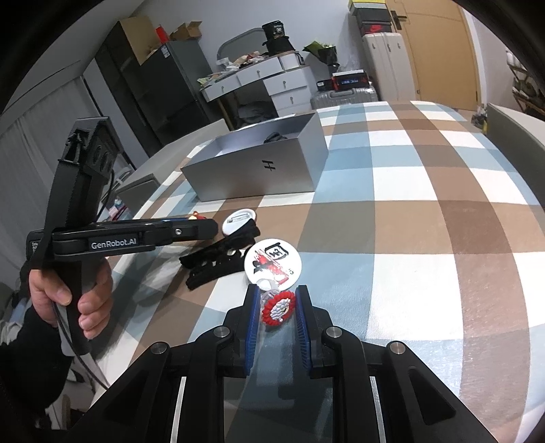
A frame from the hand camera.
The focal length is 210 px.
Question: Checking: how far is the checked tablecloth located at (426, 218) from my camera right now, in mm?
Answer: 144mm

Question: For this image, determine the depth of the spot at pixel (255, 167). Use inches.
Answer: 8.8in

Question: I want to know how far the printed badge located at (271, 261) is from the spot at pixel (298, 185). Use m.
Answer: 0.104m

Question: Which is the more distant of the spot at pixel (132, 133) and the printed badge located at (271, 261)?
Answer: The spot at pixel (132, 133)

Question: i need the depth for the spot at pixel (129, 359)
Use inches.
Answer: 5.6in

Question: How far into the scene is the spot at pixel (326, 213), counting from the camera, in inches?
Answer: 7.5in

